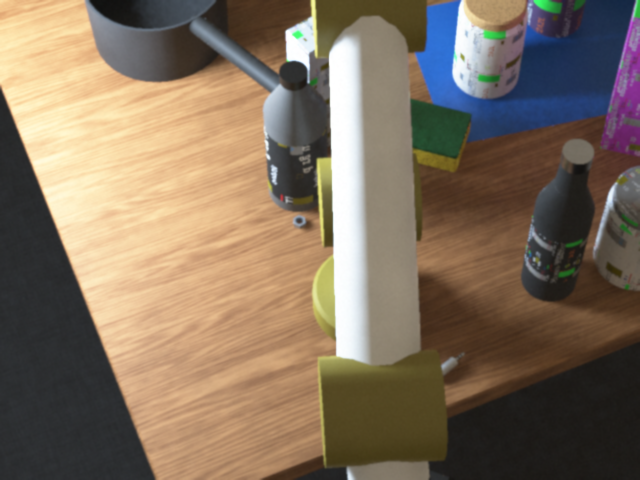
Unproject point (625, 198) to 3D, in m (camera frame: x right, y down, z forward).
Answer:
(0.312, -0.042, 1.468)

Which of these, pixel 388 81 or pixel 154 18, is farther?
pixel 154 18

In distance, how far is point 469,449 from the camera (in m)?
2.332

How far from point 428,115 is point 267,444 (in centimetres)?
43.6

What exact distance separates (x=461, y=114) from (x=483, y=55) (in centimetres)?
7.2

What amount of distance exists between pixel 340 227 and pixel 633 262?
18.39 inches

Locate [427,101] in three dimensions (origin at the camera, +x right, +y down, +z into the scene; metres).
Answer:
(0.127, -0.164, 1.699)

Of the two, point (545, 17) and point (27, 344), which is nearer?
point (545, 17)

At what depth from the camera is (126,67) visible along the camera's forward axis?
1707 mm

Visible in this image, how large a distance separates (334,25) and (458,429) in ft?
4.165

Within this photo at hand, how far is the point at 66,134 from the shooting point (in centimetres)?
167.7

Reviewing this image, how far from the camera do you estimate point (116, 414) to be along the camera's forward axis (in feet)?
7.785

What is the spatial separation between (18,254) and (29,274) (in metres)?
0.048

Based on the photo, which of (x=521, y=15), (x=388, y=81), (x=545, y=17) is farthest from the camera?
(x=545, y=17)

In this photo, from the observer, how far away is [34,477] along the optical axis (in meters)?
2.313

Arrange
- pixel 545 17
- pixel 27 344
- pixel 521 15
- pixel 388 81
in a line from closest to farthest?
pixel 388 81 < pixel 521 15 < pixel 545 17 < pixel 27 344

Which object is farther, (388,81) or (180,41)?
(180,41)

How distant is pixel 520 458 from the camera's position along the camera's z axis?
232.2 cm

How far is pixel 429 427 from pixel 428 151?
58.9cm

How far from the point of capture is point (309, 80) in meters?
1.540

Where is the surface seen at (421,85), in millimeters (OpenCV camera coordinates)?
(121, -184, 1712)

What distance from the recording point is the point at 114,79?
1.722 m

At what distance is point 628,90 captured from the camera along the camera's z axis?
156.3 centimetres
